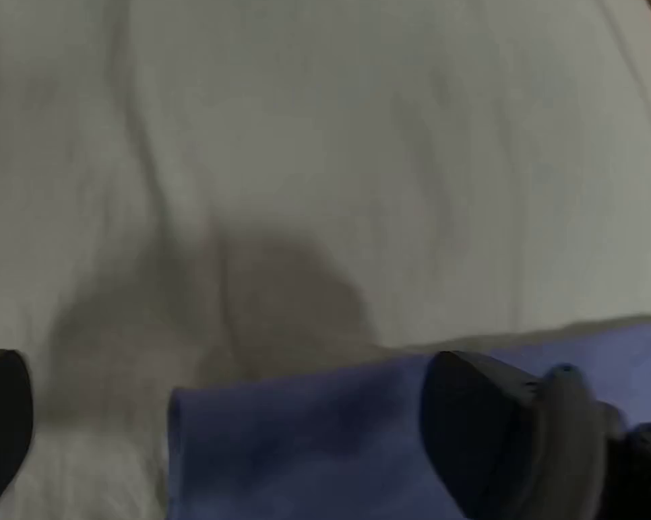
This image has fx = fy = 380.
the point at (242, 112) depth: 12.0 centimetres
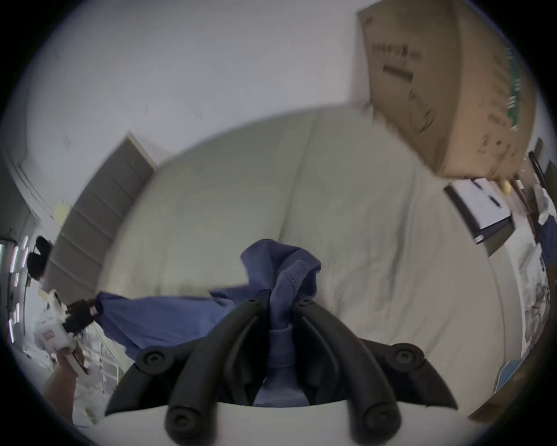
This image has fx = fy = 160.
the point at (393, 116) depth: 43.8 centimetres
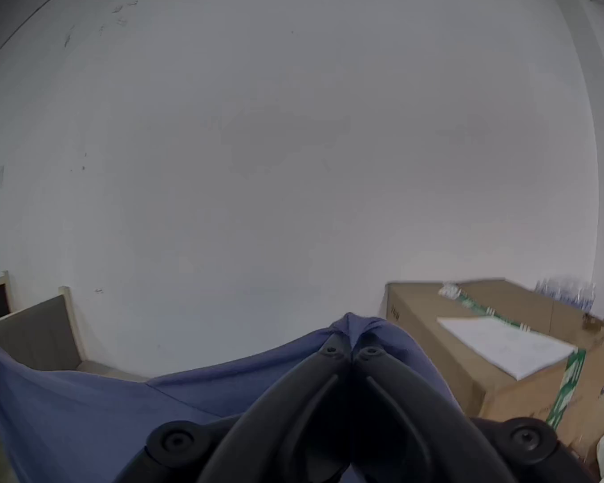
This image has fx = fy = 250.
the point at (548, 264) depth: 86.9 centimetres
